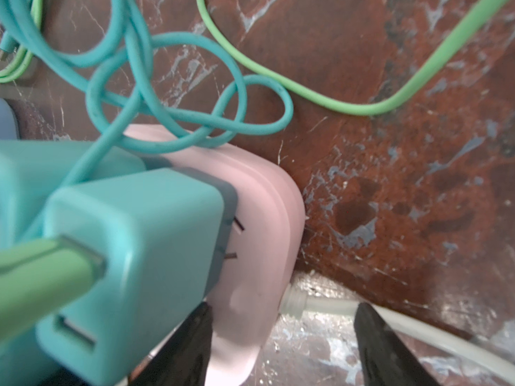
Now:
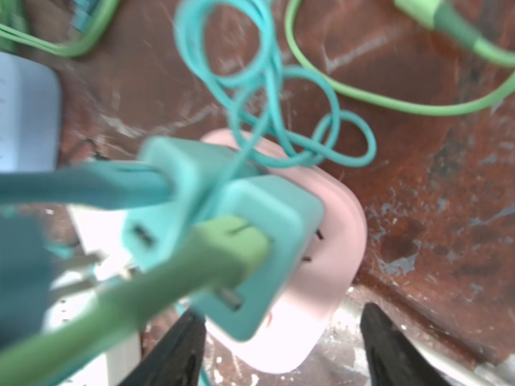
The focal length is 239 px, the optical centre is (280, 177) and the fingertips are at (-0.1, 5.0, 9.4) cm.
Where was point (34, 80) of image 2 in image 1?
out of view
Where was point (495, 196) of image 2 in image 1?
[453, 130]
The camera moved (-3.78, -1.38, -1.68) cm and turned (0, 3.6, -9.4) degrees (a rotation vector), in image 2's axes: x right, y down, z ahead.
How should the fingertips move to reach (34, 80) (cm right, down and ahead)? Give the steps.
Same point in image 1: out of view, so can't triangulate
Depth ≈ 18.8 cm
Right of the camera ≈ -19.4 cm
Down from the camera ≈ -7.2 cm
Offset = (right, down, depth) - fingertips = (-19.4, -7.2, 18.8) - (-0.1, 5.0, 9.4) = (-19.3, -12.2, 9.4) cm
Would closing now pinch that exact spot? no
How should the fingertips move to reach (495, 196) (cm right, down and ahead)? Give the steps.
Same point in image 1: (453, 130)
Lens distortion: small
Corrected for the turn = (453, 130) rotated by (0, -3.6, 9.4) degrees = (436, 158)
Shift in x = 436 - 495 = -59 px
Pixels from centre = 436 - 280 = 156 px
Depth = (focal length × move right - pixels from centre × move ahead) / shift = (239 × (-3.78) - 156 × (-1.68)) / (-59) = (-903.42 - (-262.08)) / (-59) = -641.34 / (-59) = 10.9 cm
Right of the camera = (x - centre x) × depth / focal length = (495 - 280) × 10.9 / 239 = 9.8 cm
Down from the camera = (y - centre y) × depth / focal length = (196 - 177) × 10.9 / 239 = 0.9 cm
Offset = (right, down, depth) - fingertips = (9.8, 0.9, 10.9) - (-0.1, 5.0, 9.4) = (9.9, -4.1, 1.5) cm
Would closing now pinch that exact spot? no
